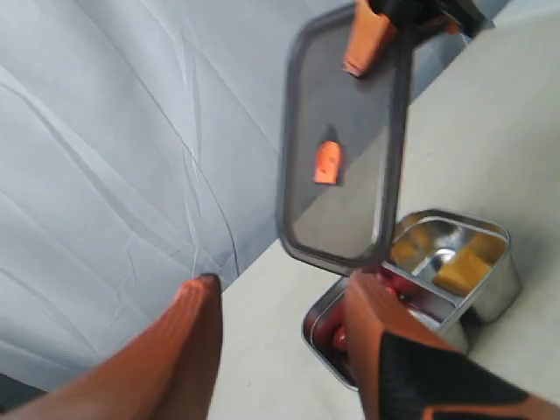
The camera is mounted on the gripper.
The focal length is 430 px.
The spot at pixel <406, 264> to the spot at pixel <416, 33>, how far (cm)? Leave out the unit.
32.3
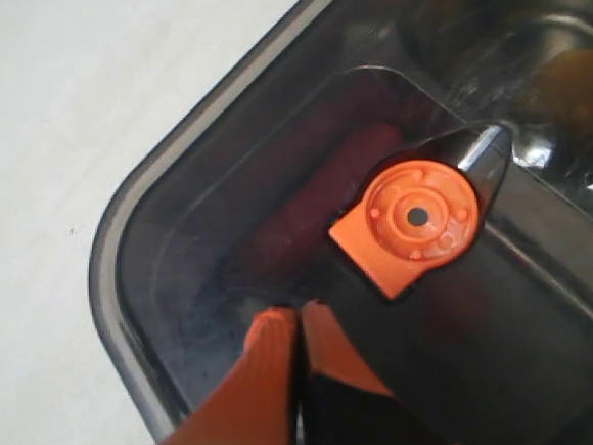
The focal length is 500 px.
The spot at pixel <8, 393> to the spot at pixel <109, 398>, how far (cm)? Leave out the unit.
5.9
